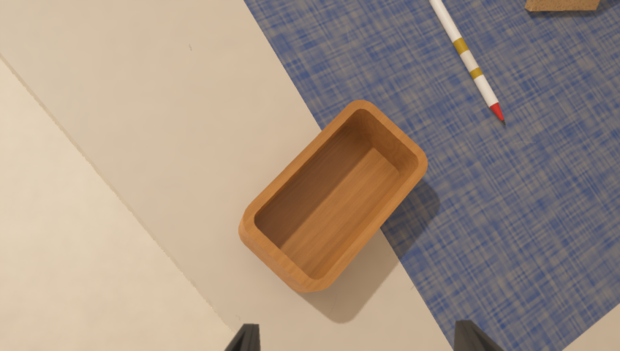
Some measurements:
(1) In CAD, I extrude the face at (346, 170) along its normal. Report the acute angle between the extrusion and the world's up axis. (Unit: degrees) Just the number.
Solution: 0
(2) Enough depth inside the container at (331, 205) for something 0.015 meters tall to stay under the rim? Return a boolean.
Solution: true
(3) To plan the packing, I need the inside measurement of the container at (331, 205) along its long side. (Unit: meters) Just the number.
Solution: 0.101
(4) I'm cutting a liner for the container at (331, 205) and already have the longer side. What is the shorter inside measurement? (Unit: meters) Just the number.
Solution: 0.052
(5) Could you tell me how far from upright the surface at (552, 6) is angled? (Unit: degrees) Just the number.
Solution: 38
